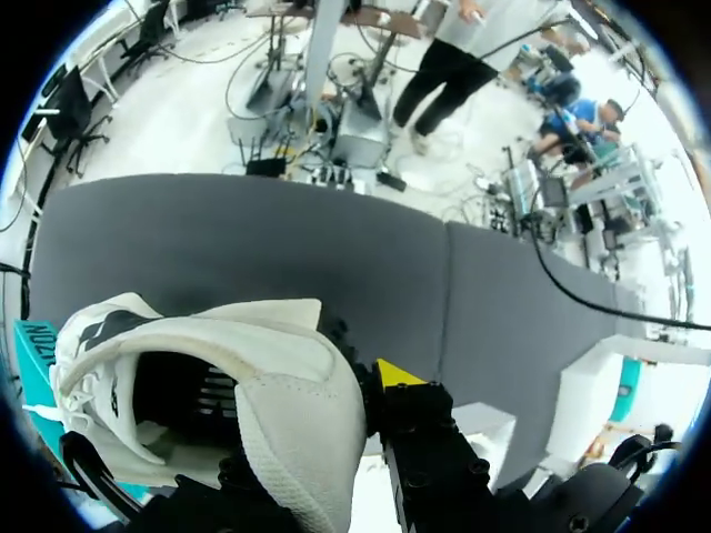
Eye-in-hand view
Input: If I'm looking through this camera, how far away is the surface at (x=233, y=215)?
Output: 32.2 cm
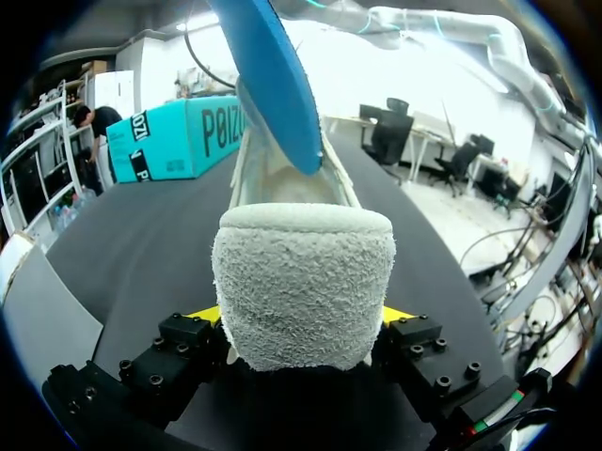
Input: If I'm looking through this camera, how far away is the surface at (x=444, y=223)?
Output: 170.9 cm
